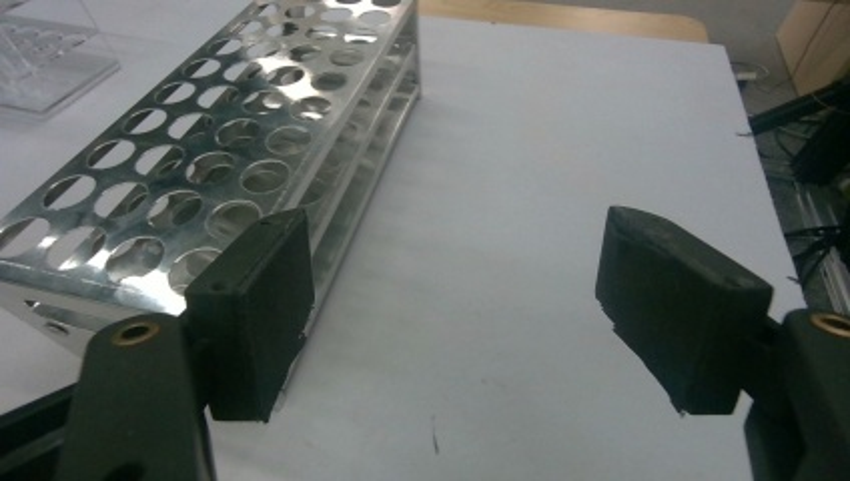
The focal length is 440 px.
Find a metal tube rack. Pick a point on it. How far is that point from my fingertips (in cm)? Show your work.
Where the fingertips would meet: at (458, 265), depth ≈ 11.2 cm
Metal tube rack: at (257, 135), depth ≈ 18.7 cm
Forward = object depth − fingertip depth = 18.7 − 11.2 = 7.5 cm
Right of the fingertips ≈ -8.0 cm
Down from the fingertips ≈ -5.2 cm
Distance = √(forward² + right² + down²) = √(7.5² + (-8.0)² + (-5.2)²) = 12.1 cm
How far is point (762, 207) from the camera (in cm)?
24.9
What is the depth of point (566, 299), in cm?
21.6
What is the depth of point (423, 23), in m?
0.404
